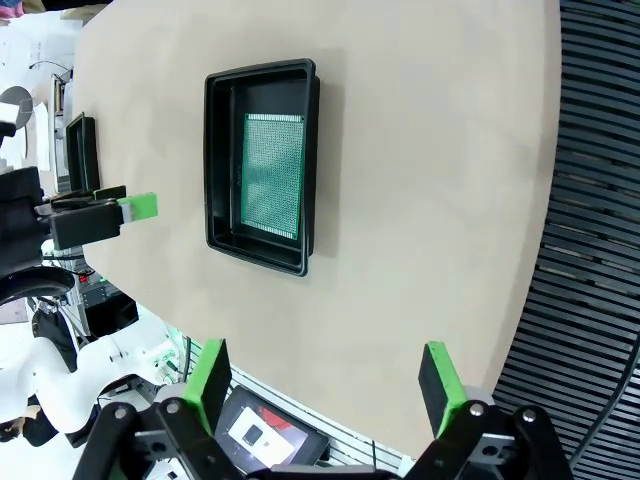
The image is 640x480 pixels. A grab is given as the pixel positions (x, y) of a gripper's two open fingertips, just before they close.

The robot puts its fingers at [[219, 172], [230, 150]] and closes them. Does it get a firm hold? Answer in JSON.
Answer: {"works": false, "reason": "finger_hits_object"}

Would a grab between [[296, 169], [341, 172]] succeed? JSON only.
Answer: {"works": true}

